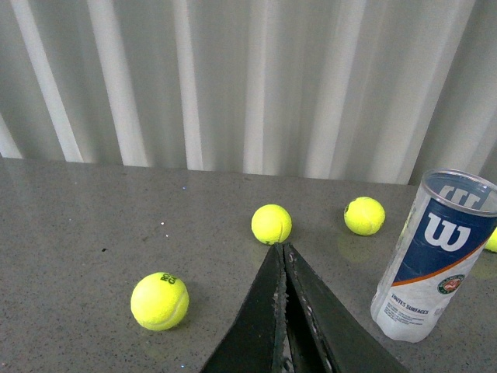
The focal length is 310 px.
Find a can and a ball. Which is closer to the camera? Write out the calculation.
Can: pixel (451, 223), depth: about 27.3 cm
Ball: pixel (159, 297), depth: about 34.7 cm
Depths: 27.3 < 34.7
Answer: can
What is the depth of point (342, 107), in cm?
62.7
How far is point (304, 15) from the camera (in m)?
0.56
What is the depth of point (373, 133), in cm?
68.4
